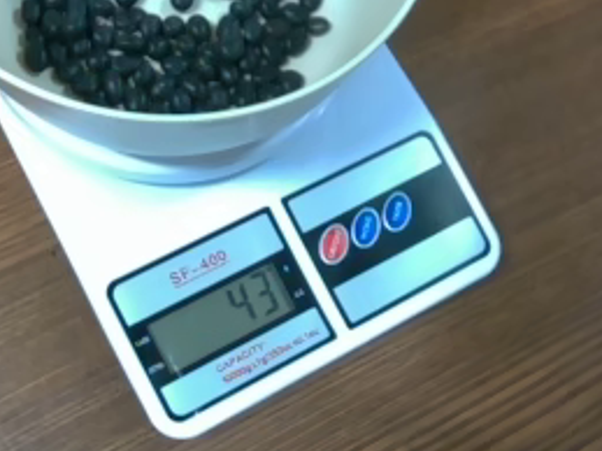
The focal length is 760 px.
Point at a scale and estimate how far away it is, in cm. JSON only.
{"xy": [263, 252], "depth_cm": 27.9}
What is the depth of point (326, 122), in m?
0.294
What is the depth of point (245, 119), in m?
0.210
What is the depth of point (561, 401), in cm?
30.0
